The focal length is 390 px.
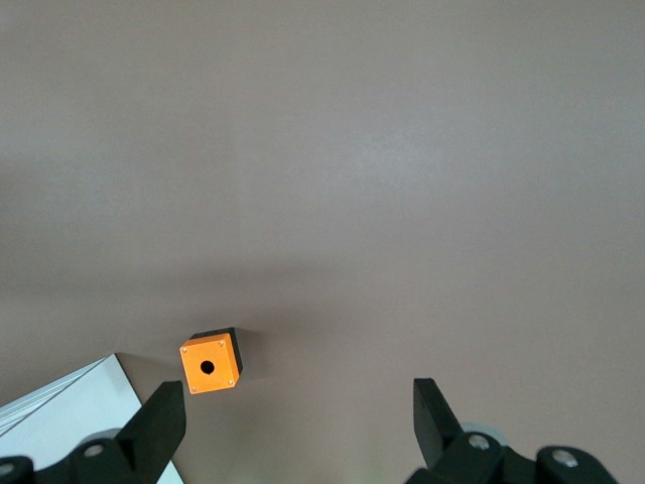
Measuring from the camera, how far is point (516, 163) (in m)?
0.620

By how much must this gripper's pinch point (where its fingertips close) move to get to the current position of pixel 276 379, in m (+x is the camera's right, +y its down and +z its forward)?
(-0.071, 0.172, 0.500)

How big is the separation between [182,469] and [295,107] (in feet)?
2.137

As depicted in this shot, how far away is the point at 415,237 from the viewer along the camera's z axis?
63.5 centimetres

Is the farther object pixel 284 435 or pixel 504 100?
pixel 284 435

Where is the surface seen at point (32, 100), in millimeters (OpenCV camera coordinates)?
(-465, -228, 615)

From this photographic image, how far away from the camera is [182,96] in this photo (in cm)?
61.4

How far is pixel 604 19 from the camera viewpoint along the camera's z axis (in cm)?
59.4

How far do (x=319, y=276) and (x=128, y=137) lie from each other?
0.381 metres

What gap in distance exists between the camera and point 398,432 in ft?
2.207

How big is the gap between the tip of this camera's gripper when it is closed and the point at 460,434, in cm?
7.2

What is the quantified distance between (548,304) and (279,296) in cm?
44.8

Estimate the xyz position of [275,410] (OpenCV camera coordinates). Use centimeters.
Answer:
(-8.5, 28.9, 67.0)

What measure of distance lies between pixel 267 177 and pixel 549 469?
0.577 m

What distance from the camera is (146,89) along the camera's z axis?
613 mm

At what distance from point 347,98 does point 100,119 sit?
396mm

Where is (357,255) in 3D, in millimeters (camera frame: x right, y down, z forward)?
(53, 20, 639)

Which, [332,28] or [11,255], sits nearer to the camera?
[332,28]

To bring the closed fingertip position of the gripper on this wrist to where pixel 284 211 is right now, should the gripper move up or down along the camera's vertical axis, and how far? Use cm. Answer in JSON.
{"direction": "up", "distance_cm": 11.2}

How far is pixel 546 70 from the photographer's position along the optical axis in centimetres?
60.3

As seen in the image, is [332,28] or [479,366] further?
[479,366]

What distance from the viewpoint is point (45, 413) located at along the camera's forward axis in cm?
48.4

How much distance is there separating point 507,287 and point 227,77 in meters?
0.566

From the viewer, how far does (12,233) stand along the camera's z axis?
0.638m

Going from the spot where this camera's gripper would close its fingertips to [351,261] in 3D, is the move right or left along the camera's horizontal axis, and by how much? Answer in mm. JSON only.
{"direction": "right", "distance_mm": 54}
